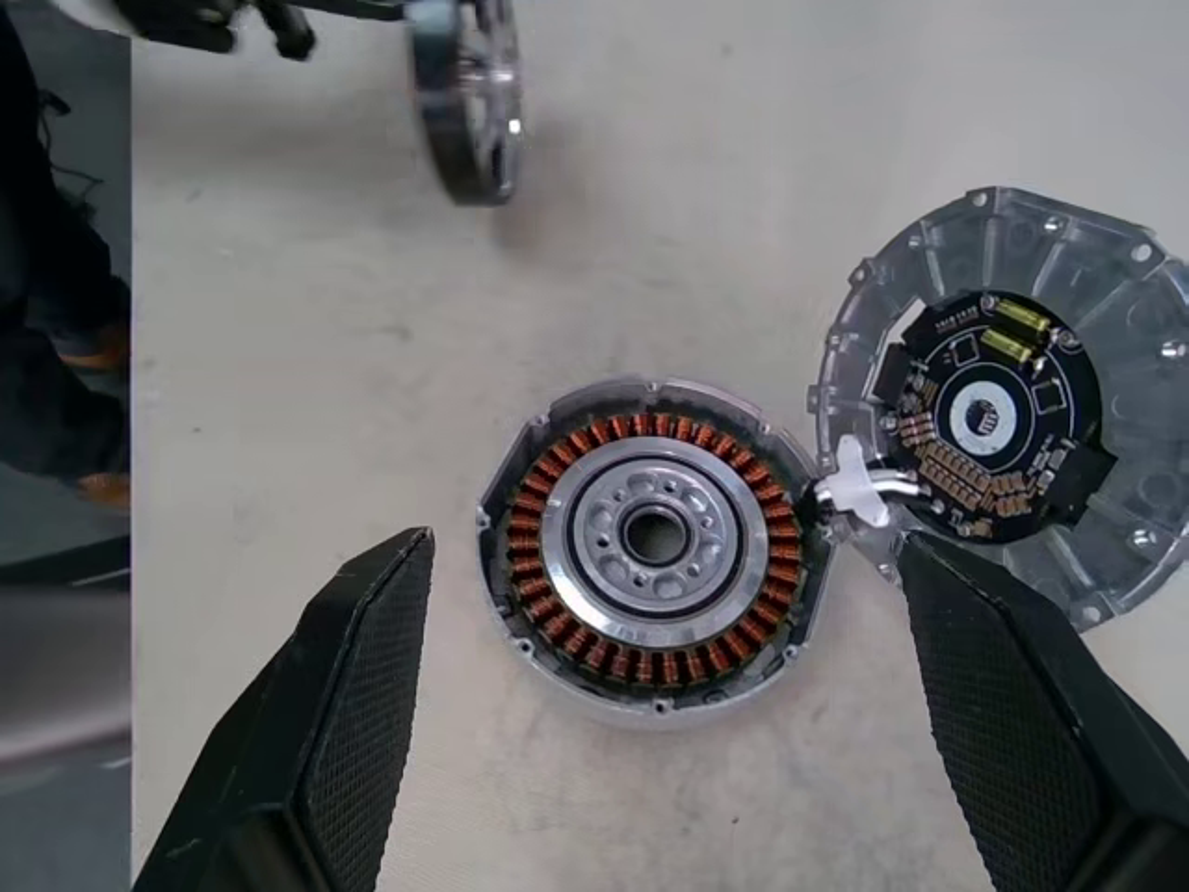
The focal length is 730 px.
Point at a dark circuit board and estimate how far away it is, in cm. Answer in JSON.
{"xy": [989, 385], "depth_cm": 15.0}
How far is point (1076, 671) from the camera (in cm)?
7.2
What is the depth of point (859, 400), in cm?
17.9
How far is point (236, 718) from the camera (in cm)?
6.8
